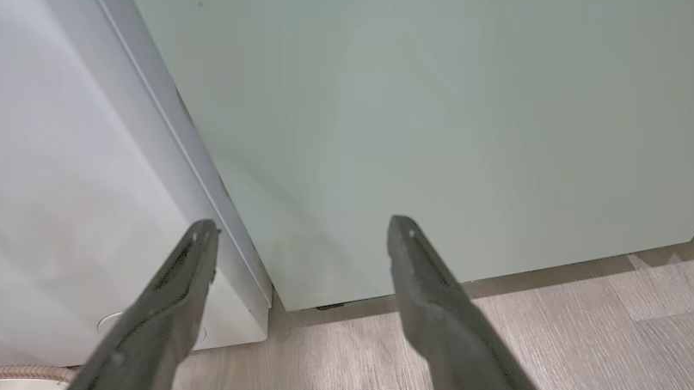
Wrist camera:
Query: Has the spot at pixel (684, 121) got more than 5 inches of space between it and the camera? Yes or no?
Result: Yes.
Query: The washing machine at pixel (33, 136) — depth in inches?
Result: About 9.1 inches.
Query: Work out how far the spot at pixel (142, 313) is from the camera's viewpoint. Report lengths in inches.
Result: About 2.9 inches.
Query: what depth is the spot at pixel (107, 275) at
Report lengths in inches.
Result: About 13.8 inches.
Query: The washing machine at pixel (33, 136) and the spot at pixel (488, 101): distance in inches?
Result: About 11.1 inches.
Query: Work out whether the spot at pixel (691, 316) or the spot at pixel (1, 263) is the more distant one.
Result: The spot at pixel (691, 316).
